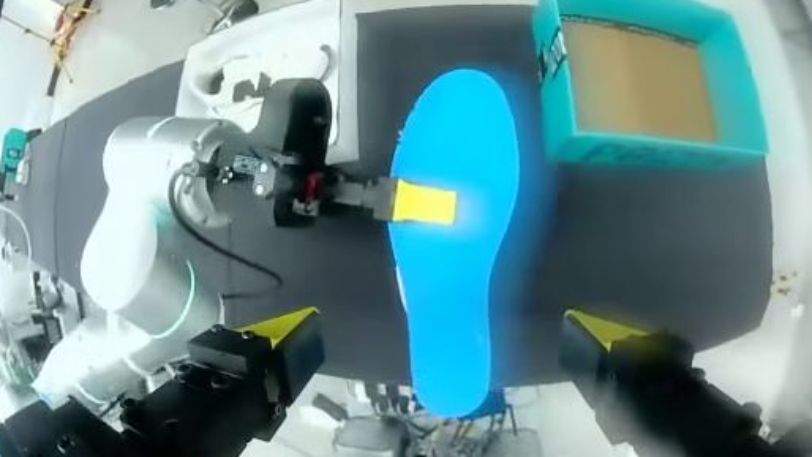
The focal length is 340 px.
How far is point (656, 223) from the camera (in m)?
0.521
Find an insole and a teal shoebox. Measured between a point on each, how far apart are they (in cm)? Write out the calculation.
Insole: at (458, 147), depth ≈ 22.4 cm
Teal shoebox: at (648, 84), depth ≈ 53.5 cm
Difference across the image ≈ 42.3 cm
Depth difference = 53.5 - 22.4 = 31.1 cm
Straight-line distance = √(difference across the image² + depth difference²) = √(42.3² + 31.1²) = 52.5 cm
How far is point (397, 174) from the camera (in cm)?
22.9
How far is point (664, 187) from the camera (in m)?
0.524
